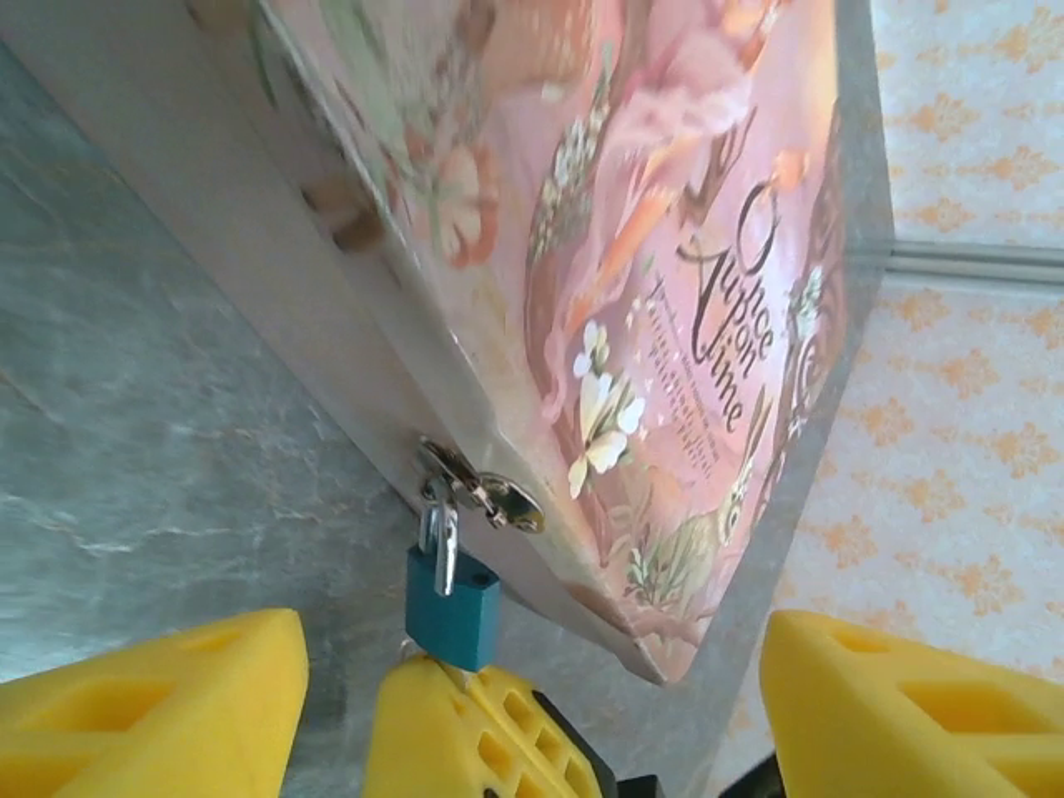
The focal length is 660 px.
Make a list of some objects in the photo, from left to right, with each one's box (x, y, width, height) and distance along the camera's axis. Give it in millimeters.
pink floral box: [264, 0, 582, 680]; 132 mm
teal padlock: [406, 485, 94, 187]; 150 mm

